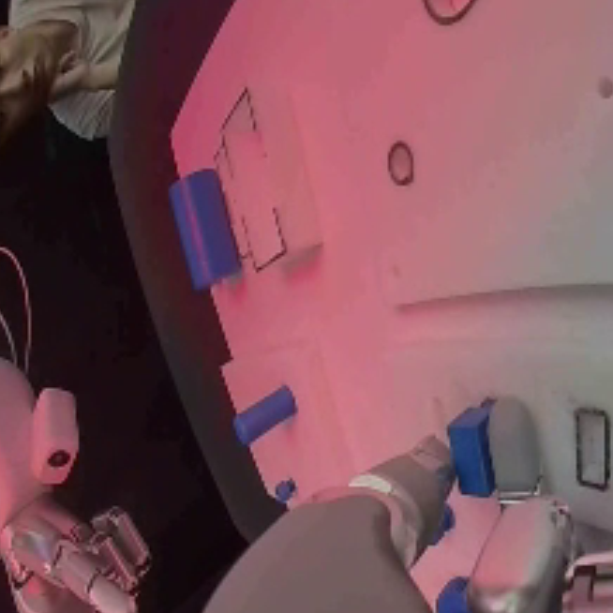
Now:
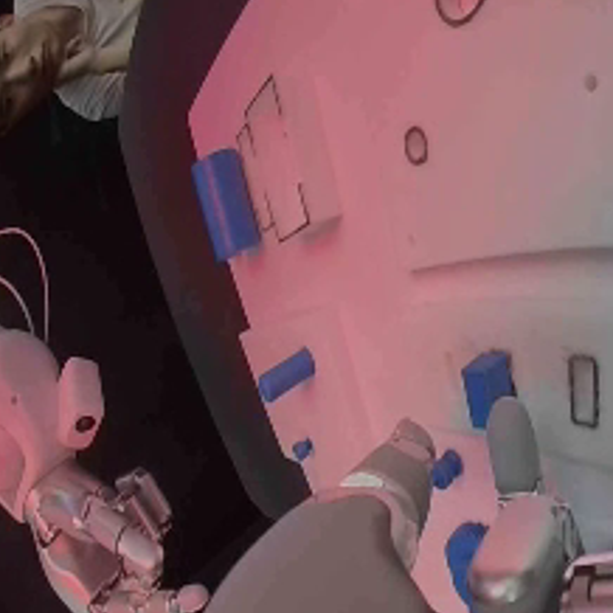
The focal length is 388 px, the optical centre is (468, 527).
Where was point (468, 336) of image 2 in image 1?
[461, 381]
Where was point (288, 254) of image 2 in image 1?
[268, 283]
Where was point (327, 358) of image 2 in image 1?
[309, 397]
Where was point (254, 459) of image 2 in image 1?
[238, 497]
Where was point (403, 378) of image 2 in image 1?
[389, 423]
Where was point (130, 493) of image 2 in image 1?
[106, 534]
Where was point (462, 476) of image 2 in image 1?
[454, 530]
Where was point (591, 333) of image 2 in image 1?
[603, 383]
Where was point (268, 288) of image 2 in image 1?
[249, 319]
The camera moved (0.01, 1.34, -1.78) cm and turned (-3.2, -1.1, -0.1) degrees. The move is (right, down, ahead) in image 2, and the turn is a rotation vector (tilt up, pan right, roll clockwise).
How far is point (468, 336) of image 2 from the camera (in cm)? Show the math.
Match in image 1: (461, 381)
Lens distortion: too large to triangulate
Depth ≈ 16.1 cm
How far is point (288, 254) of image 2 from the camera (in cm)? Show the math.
Match in image 1: (268, 283)
Lens distortion: too large to triangulate
Depth ≈ 21.0 cm
